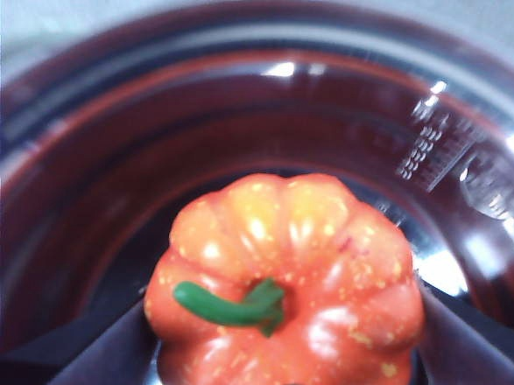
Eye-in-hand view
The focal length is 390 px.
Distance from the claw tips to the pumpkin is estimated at 31 mm.
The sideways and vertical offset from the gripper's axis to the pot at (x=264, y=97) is 10 mm left and 56 mm up.
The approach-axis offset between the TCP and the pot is 60 mm.
